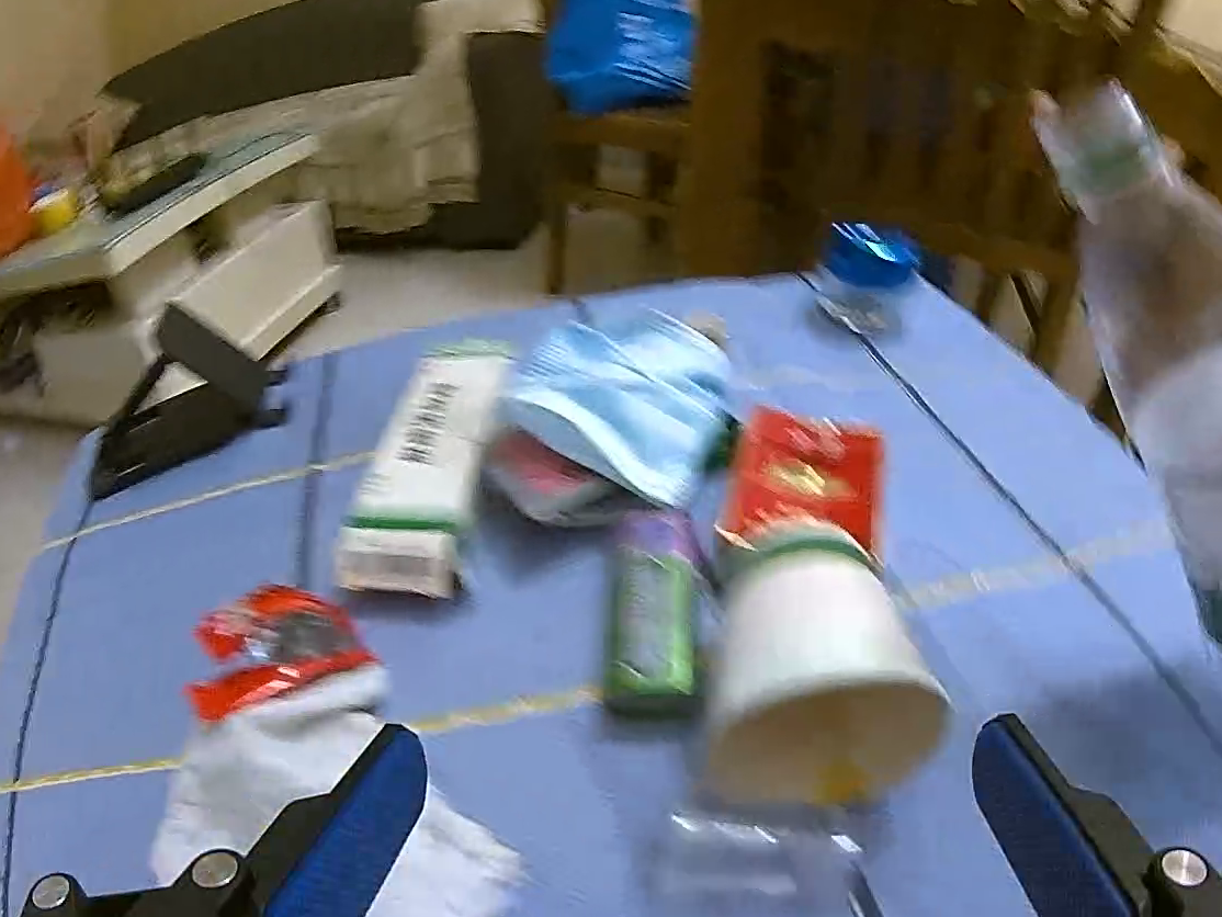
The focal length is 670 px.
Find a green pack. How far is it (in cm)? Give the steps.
Pixel: (654, 618)
Edge pixels: (607, 613), (702, 617)
Span in the image = √((702 − 607)² + (617 − 613)²) = 95 px
True span ≈ 3.3 cm
Depth = focal length × true span / span in the image = 670 × 3.3 / 95 = 23.3 cm
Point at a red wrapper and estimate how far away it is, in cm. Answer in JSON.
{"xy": [275, 651], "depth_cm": 18.0}
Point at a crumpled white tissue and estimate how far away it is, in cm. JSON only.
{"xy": [427, 898], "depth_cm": 15.3}
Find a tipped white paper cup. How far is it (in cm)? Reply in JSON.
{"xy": [824, 661], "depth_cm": 16.3}
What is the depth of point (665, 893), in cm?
17.7
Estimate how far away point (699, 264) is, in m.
0.896
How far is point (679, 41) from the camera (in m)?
1.080
